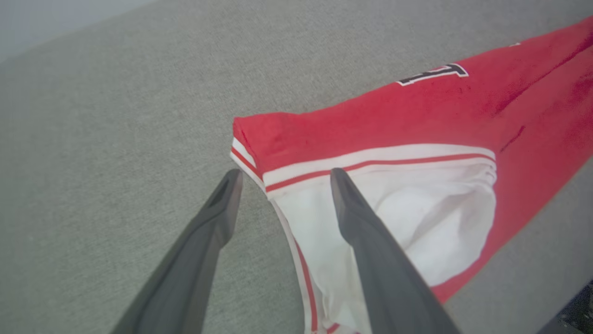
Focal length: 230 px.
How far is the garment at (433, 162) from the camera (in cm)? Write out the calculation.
Actual size: about 17.3 cm
Endpoints: (409, 77), (467, 281)
Size in pixels = sqrt((467 - 409)^2 + (281 - 77)^2) = 212 px
Distance = focal length * actual size / size in pixels = 230 * 17.3 / 212 = 18.8 cm
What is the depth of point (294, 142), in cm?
18.6
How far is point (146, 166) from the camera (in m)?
0.182
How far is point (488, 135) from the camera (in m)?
0.193
